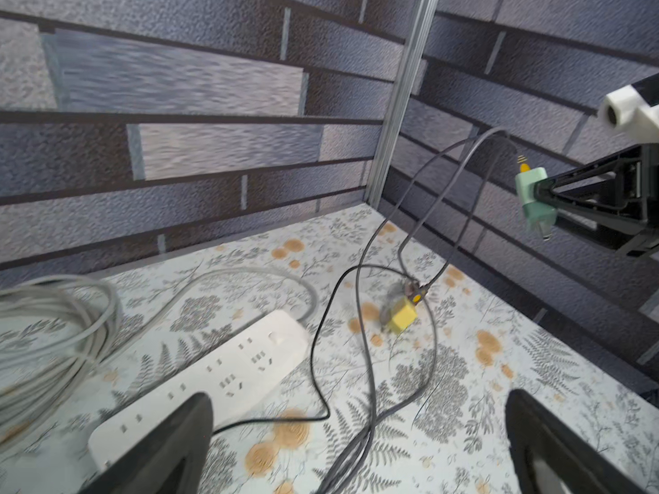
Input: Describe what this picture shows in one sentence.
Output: A robot gripper holds a pale green connector with cables attached above a floral-patterned surface, where a white power strip, a coiled pale cable, dark cables and a yellow block lie in front of grey brick-patterned walls.
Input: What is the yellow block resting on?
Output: The floral-patterned surface
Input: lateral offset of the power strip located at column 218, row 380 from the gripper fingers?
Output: Left by 0.151 metres.
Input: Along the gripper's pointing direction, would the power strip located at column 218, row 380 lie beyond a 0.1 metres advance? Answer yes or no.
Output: Yes.
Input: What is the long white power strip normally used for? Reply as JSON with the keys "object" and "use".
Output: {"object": "power strip", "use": "supplying electricity to several plugged-in devices"}
